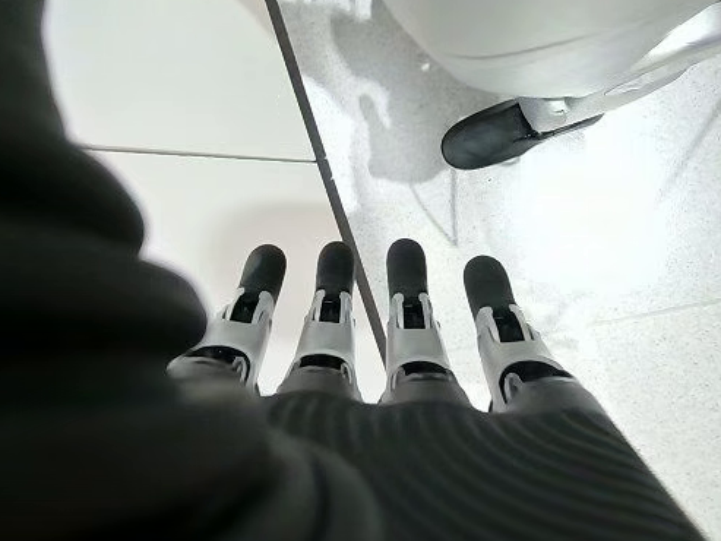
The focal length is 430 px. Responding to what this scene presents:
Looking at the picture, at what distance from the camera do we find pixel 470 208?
55.5cm

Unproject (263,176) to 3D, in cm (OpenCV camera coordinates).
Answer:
(-9.3, -9.1, 41.2)

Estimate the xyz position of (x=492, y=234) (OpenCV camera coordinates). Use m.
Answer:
(0.162, -0.045, 0.554)

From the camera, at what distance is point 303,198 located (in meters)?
0.471

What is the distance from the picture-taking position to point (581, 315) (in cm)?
54.1

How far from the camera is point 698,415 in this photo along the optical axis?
52.2cm

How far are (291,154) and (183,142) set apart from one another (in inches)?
6.49

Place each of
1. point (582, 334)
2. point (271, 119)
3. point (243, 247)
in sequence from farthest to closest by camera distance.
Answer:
point (582, 334)
point (271, 119)
point (243, 247)

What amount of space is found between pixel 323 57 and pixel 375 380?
0.419 metres

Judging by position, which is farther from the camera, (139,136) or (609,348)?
(609,348)

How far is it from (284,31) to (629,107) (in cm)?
40.9

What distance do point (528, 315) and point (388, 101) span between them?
322 millimetres

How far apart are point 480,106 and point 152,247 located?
0.422 metres

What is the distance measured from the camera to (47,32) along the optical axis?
0.238 metres

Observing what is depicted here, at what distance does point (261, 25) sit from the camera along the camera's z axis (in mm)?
484

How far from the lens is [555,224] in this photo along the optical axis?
0.531 metres

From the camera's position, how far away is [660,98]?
0.479 m

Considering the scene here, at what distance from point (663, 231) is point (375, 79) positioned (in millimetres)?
377

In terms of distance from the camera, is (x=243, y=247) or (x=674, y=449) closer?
(x=243, y=247)

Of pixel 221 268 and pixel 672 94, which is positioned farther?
pixel 672 94

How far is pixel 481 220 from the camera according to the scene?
554 millimetres

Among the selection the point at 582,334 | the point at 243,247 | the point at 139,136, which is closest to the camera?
the point at 139,136

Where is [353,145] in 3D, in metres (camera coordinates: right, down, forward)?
(-0.011, -0.167, 0.580)
